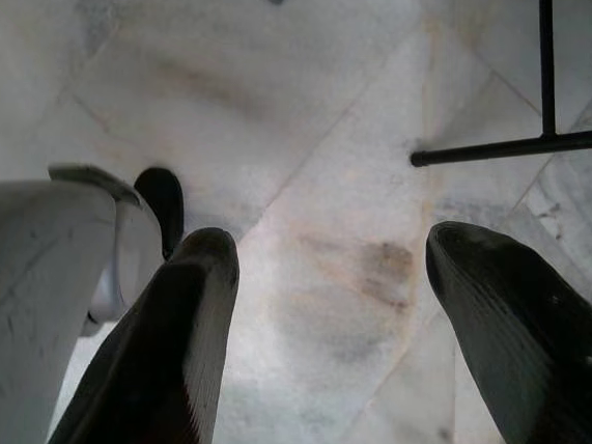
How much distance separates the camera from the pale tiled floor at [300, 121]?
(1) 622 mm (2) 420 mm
1
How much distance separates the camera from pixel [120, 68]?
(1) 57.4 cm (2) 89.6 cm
1
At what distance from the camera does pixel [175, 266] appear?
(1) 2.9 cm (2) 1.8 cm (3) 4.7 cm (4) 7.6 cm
4
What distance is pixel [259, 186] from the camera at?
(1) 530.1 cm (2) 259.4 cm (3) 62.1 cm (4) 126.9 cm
3
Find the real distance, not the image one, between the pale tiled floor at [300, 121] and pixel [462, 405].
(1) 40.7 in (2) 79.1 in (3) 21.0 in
3
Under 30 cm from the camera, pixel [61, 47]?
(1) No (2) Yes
1
